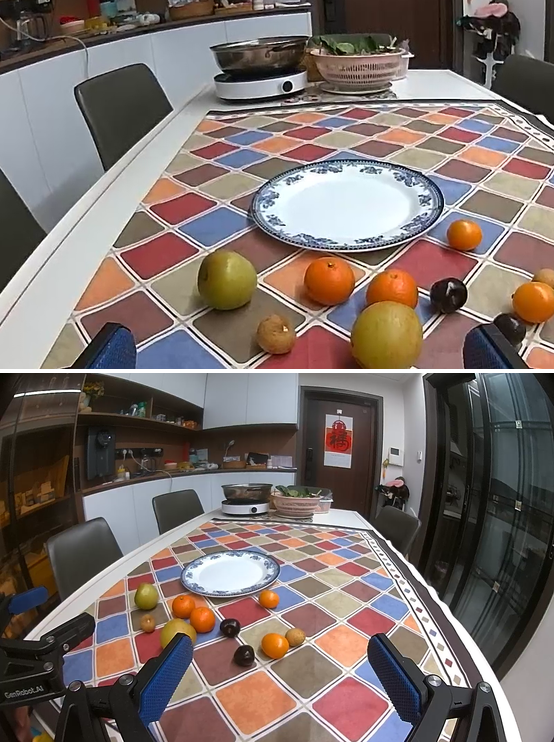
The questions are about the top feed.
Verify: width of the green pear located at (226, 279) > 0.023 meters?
Yes.
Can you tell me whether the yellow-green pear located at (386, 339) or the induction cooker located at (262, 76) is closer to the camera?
yellow-green pear
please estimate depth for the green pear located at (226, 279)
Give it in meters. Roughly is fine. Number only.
0.30
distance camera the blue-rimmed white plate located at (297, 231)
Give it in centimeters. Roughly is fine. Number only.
40
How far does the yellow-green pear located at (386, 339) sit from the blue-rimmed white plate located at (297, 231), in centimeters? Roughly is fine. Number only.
19
